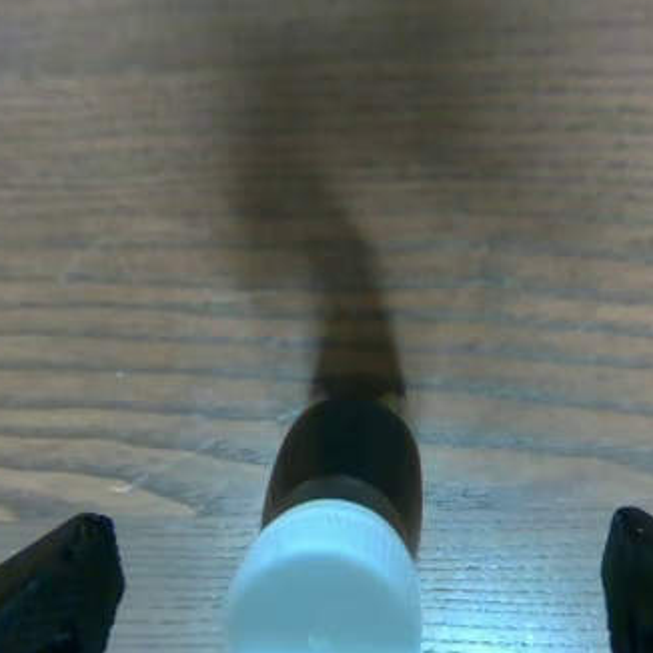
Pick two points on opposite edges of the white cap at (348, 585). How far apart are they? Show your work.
Actual size ≈ 2.7 cm
Edge pixels: (233, 585), (417, 585)
Size in pixels = 417 − 233 = 184 px
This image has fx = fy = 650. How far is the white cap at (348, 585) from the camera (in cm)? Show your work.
Depth = focal length × actual size / size in pixels = 650 × 2.7 / 184 = 9.5 cm
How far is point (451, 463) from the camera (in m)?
0.201
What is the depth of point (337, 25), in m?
0.200
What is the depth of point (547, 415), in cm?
19.9
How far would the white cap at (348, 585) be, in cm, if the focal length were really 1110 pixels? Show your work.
Depth = focal length × actual size / size in pixels = 1110 × 2.7 / 184 = 16.3 cm
